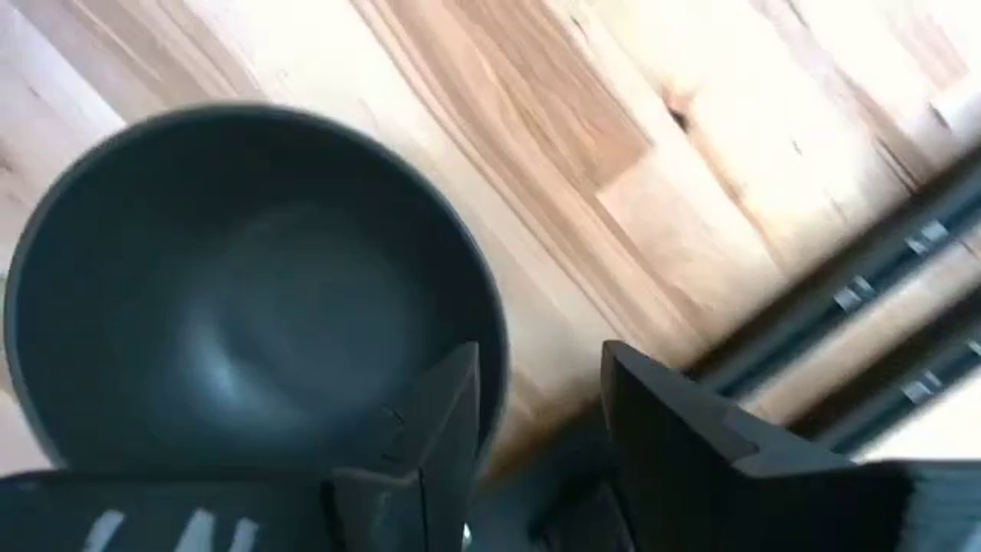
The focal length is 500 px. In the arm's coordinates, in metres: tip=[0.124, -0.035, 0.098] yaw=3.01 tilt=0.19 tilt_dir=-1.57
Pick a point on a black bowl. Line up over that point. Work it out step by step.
Black bowl: pixel (250, 275)
Going straight down, the gripper lands at: (530, 279)
Error right in the picture ≈ -0.120 m
Error up in the picture ≈ 0.002 m
Picture right, in the arm's axes = (cos(yaw), sin(yaw)) = (cos(3.01), sin(3.01)) = (-0.991, 0.131)
Picture up, in the arm's axes = (-sin(yaw), cos(yaw)) = (-0.131, -0.991)
Move = error right × picture right + error up × picture up = -0.120 × (-0.991, 0.131) + 0.002 × (-0.131, -0.991) = (0.119, -0.018) m
Goal = tip + move = (0.124, -0.035) + (0.119, -0.018) = (0.243, -0.053) m
Distance to move = √(0.119² + (-0.018)²) = 0.120 m
Lined up before moving (within 0.02 m)? 0.120 ≥ 0.02, so no
